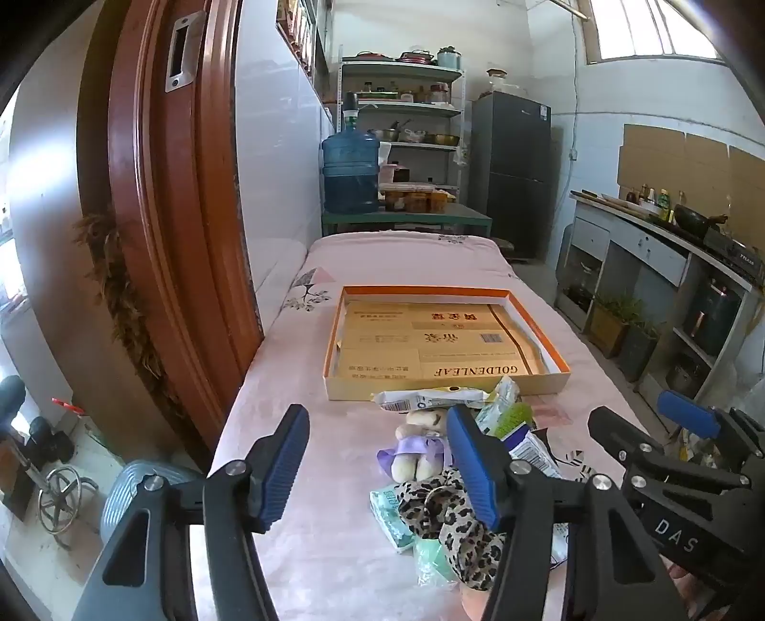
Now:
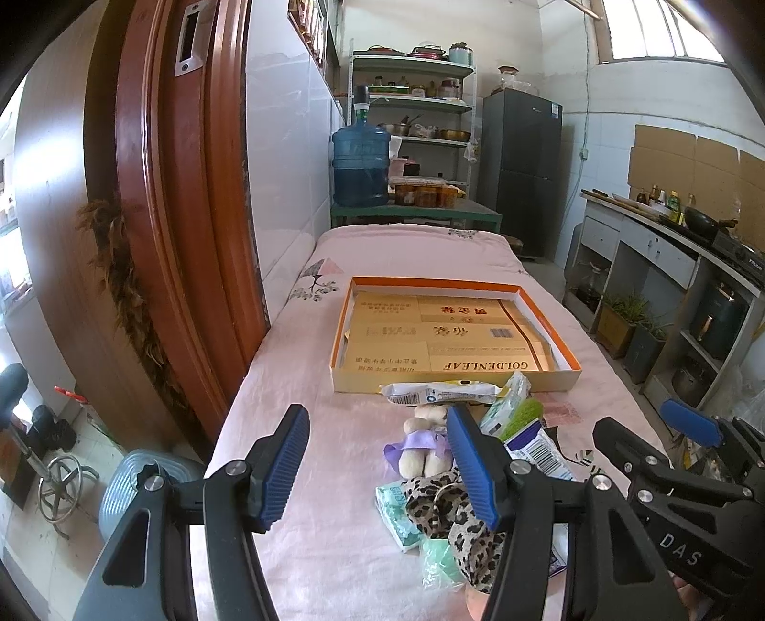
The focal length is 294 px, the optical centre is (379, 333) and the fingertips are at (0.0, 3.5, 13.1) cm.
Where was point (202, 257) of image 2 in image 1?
[196, 270]
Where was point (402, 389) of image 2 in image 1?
[393, 397]
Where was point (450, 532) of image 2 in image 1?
[440, 533]
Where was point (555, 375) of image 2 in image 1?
[545, 378]
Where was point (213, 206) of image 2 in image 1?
[206, 219]
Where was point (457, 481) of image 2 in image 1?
[447, 484]
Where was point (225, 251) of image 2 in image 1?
[219, 263]
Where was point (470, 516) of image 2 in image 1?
[458, 517]
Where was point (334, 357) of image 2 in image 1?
[327, 366]
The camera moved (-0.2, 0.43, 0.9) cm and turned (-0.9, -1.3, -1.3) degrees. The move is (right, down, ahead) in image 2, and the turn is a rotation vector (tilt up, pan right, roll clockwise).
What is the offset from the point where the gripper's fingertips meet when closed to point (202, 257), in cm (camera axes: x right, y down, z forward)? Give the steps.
Match in image 1: (196, 270)
Lens distortion: too large to triangulate
Depth ≈ 27.3 cm
Right of the camera ≈ -19.5 cm
Down from the camera ≈ -8.4 cm
From the fingertips = (right, down, depth) - fingertips = (-19.5, -8.4, 27.3) - (0.0, 3.5, 13.1) = (-19.5, -11.9, 14.2) cm
Would closing now pinch that exact spot? no
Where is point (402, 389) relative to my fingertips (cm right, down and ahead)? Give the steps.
Match in image 1: (393, 397)
Lens distortion: small
Corrected for the turn = (393, 397) rotated by (0.9, 1.3, 1.3) degrees = (398, 393)
Shift in x = 398 - 402 = -4 px, too small to triangulate
Depth ≈ 24.9 cm
Right of the camera = (x - centre x) · depth / focal length = (402 - 379) · 24.9 / 294 = 1.9 cm
Down from the camera = (y - centre y) · depth / focal length = (389 - 333) · 24.9 / 294 = 4.7 cm
From the fingertips = (right, down, depth) - fingertips = (1.9, 4.7, 24.9) - (0.0, 3.5, 13.1) = (1.9, 1.2, 11.8) cm
Would closing now pinch that exact spot? no
